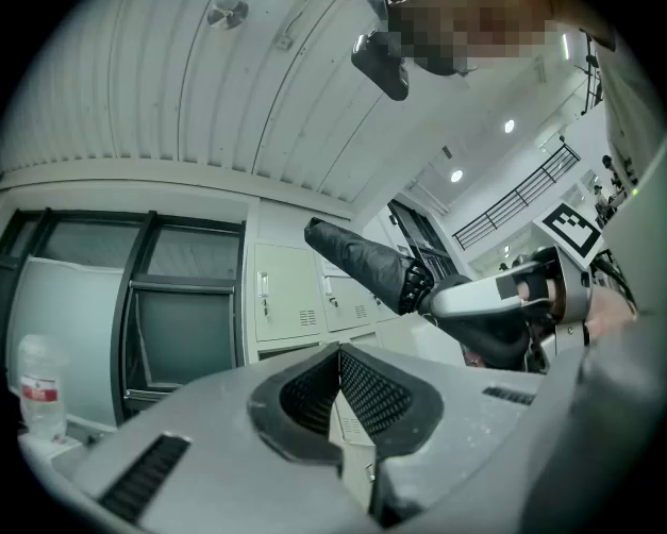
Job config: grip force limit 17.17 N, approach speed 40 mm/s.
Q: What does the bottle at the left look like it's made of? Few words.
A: Clear or translucent plastic
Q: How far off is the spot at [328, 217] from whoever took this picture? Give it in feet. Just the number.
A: 6.2
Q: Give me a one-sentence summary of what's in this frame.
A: A fisheye wrist view of an open grey gripper in a white room with lockers and dark-framed windows, with a second gripper-like device near a folded black umbrella and a person partly visible above.
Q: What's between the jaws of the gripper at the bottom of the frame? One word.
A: Nothing
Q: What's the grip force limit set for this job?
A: The grip force limit is 17.17 N.
